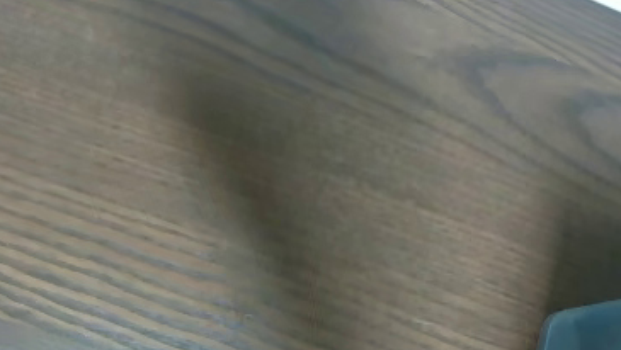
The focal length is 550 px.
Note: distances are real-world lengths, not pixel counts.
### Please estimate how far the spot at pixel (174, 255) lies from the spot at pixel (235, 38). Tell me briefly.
Close to 5.9in.

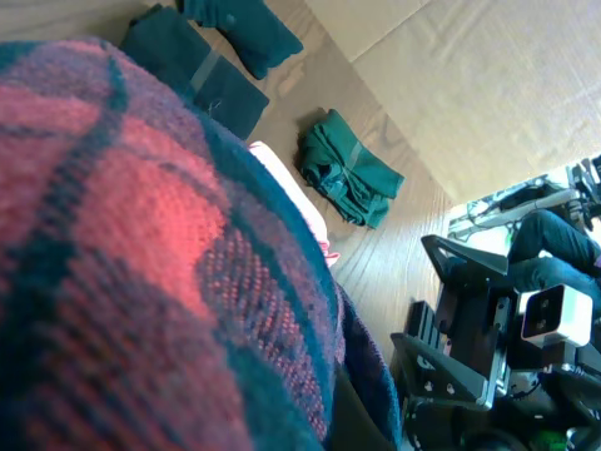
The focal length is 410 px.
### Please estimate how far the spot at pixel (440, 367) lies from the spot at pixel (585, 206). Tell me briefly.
Close to 88.5in.

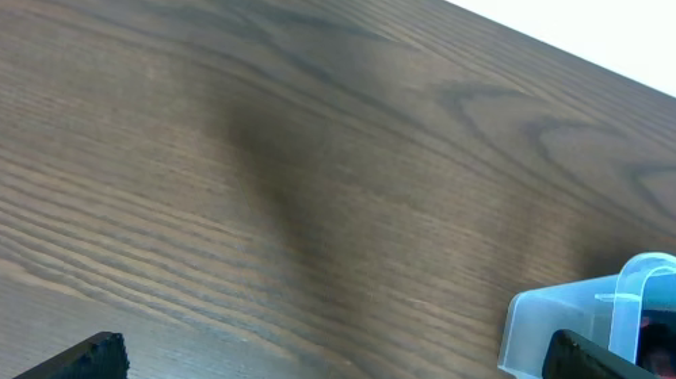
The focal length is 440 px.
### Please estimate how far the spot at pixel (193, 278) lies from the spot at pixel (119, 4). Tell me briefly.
Close to 9.1in.

